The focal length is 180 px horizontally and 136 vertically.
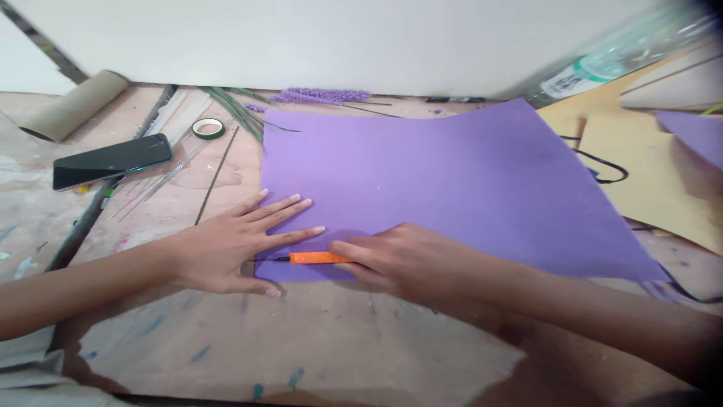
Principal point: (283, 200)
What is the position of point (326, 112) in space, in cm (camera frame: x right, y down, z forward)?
(8.3, -22.6, 34.6)

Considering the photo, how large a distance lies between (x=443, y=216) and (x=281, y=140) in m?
0.282

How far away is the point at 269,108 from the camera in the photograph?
35.1cm

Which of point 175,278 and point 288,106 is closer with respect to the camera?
point 175,278

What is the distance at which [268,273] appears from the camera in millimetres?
213

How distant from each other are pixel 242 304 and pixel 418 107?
1.792ft

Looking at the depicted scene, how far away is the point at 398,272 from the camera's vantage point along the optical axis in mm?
154

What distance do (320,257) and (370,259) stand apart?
51 mm

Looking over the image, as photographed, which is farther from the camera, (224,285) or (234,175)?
(234,175)

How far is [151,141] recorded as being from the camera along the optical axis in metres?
0.281

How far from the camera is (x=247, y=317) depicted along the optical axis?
19.2 centimetres

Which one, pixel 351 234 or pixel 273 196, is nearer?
pixel 351 234

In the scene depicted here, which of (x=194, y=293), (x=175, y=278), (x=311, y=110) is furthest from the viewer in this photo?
(x=311, y=110)

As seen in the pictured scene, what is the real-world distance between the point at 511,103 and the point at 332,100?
0.980 ft

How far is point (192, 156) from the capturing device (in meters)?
0.296

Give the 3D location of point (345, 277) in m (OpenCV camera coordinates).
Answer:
(0.073, 0.122, 0.213)

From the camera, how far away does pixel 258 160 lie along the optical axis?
0.294 meters

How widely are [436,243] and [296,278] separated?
15.0 cm

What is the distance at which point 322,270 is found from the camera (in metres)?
0.215

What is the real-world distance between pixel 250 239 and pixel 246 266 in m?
0.053

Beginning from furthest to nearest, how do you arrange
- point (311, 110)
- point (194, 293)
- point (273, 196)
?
point (311, 110)
point (273, 196)
point (194, 293)

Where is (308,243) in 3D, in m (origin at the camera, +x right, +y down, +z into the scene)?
(0.032, 0.073, 0.230)

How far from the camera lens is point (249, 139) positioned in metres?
0.314
